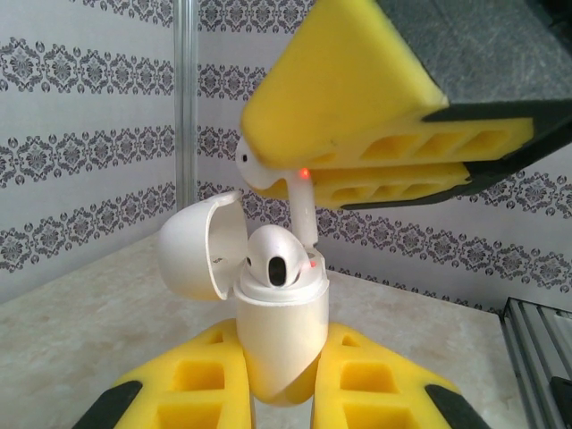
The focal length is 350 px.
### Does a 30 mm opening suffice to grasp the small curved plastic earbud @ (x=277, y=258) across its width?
Yep.

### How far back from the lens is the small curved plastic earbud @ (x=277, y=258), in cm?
About 7.1 cm.

